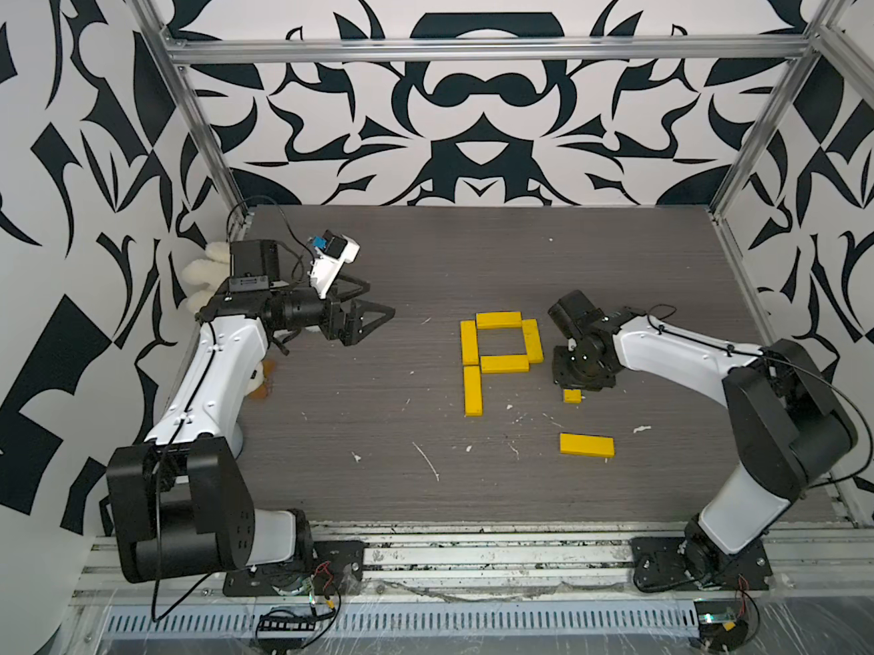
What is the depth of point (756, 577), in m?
0.74
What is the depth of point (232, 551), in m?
0.43
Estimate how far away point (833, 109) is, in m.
0.90
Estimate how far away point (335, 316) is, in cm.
71.1
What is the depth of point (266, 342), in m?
0.60
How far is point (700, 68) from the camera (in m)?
1.00
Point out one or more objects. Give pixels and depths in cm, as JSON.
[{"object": "aluminium horizontal frame bar", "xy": [281, 49], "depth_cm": 94.4}, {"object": "aluminium rail front", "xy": [828, 566], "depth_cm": 77.4}]
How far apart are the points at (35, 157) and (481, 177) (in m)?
0.81
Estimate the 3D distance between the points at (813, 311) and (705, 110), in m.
0.46
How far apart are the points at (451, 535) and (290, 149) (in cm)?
84.7
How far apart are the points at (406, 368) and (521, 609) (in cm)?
42.2
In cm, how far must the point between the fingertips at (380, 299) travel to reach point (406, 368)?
22.1
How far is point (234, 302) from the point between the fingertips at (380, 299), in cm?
24.0
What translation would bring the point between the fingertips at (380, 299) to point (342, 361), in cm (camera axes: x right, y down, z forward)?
-10.1, 13.2, 17.3
